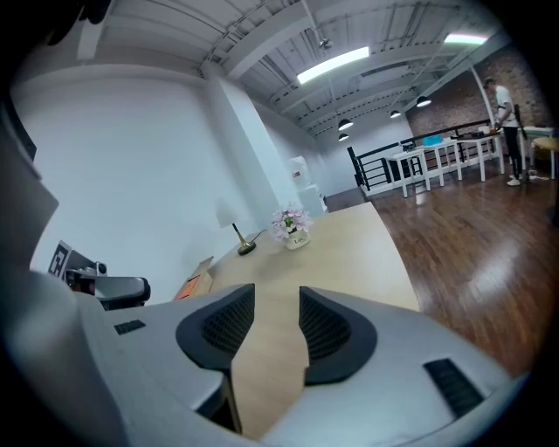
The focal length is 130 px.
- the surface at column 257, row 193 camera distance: 134 centimetres
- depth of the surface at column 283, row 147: 257 centimetres
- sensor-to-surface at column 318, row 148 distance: 479 centimetres
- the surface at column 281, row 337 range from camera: 24 centimetres
